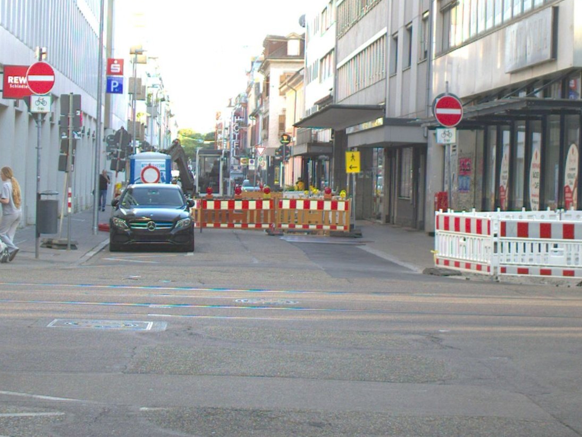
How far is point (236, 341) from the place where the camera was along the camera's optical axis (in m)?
17.1

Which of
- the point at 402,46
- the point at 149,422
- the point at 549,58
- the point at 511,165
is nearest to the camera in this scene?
the point at 149,422

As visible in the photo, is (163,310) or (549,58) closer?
(163,310)

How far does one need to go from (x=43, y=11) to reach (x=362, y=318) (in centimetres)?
2787

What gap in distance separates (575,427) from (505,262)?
1818 centimetres

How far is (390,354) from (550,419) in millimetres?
4234

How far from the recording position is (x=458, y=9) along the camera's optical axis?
5209 centimetres

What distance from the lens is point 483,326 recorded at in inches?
810

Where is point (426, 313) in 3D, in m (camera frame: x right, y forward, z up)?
(1.63, 21.93, -1.13)

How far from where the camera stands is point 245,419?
11681 mm

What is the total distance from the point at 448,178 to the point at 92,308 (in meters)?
32.1

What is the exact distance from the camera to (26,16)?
42.9 metres

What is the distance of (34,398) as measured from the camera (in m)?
12.5

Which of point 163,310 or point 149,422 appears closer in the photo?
point 149,422

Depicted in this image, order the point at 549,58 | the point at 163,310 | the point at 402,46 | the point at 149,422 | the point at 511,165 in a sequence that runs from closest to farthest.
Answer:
the point at 149,422
the point at 163,310
the point at 549,58
the point at 511,165
the point at 402,46

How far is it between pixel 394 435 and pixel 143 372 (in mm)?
3470

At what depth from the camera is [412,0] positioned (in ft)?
210

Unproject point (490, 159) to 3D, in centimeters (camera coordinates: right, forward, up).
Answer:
(515, 4739, 151)

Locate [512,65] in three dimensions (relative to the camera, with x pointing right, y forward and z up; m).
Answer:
(5.03, 41.63, 3.45)

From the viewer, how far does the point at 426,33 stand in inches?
2398

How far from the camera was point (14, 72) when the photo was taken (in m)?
40.0

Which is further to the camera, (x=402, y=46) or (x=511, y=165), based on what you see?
(x=402, y=46)

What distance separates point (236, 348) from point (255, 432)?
213 inches
